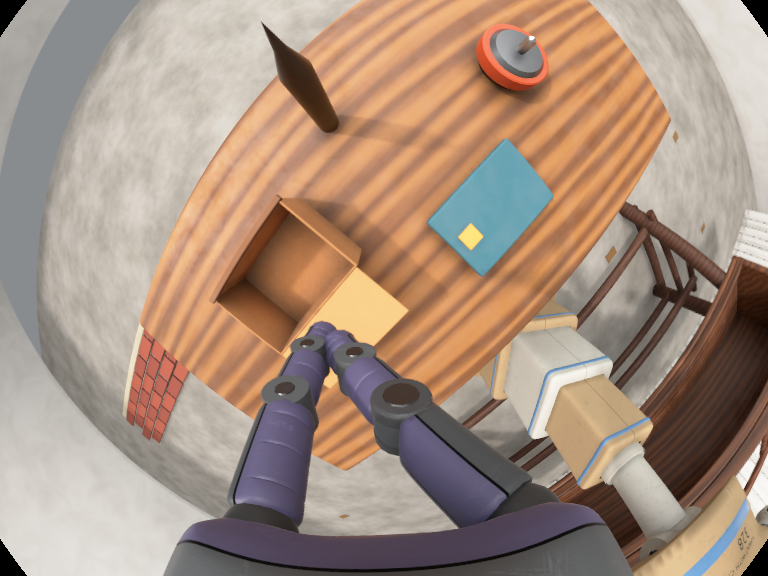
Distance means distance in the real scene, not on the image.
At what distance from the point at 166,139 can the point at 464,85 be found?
59.95 inches

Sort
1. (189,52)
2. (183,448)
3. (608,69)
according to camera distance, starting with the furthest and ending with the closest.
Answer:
(183,448)
(189,52)
(608,69)

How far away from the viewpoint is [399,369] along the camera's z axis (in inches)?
18.39

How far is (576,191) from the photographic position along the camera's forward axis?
0.38 m

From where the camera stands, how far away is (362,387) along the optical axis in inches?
3.51

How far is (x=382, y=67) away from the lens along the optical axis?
314 millimetres

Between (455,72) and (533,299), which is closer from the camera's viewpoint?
(455,72)

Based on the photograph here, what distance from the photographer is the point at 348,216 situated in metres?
0.39

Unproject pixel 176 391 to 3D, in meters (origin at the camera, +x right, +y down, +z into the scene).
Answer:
(-1.459, 0.728, 1.465)

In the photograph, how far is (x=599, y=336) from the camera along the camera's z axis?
143.7 cm

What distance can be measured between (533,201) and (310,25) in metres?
1.36

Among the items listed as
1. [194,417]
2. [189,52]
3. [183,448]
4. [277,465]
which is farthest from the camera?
[183,448]

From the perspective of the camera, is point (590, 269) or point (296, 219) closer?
point (296, 219)

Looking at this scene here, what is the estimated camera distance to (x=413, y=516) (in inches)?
79.47

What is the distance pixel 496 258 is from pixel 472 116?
0.716ft

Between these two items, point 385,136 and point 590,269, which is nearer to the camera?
point 385,136

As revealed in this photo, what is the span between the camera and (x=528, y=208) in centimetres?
36.4

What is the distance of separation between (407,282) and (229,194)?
311mm

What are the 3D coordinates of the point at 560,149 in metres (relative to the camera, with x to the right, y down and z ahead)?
(0.293, -0.230, 0.353)

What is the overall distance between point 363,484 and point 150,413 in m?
1.87

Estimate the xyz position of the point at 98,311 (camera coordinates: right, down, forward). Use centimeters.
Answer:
(-216.0, 17.8, 128.3)

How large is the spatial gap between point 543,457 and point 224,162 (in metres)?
1.76

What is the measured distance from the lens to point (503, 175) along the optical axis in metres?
0.35
